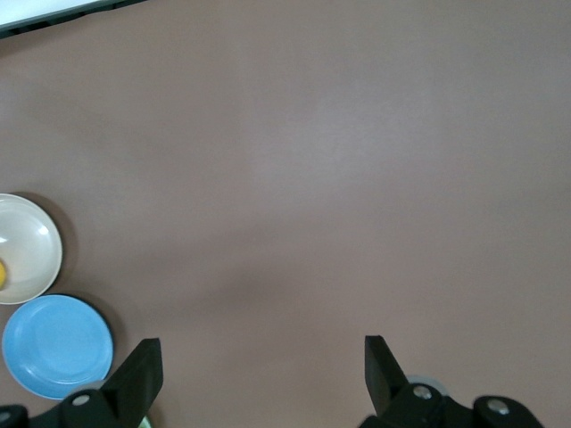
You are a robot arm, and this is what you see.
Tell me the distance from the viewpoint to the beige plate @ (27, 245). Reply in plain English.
The range from the camera to the beige plate @ (27, 245) is 0.622 metres.
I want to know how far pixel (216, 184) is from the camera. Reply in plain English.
In this image, the depth of pixel (216, 184) is roughly 0.614 metres.
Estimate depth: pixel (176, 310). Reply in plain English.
Pixel (176, 310) sits 0.640 metres from the camera.
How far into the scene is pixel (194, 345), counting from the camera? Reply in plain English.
Measured from the camera, pixel (194, 345) is 0.646 metres away.
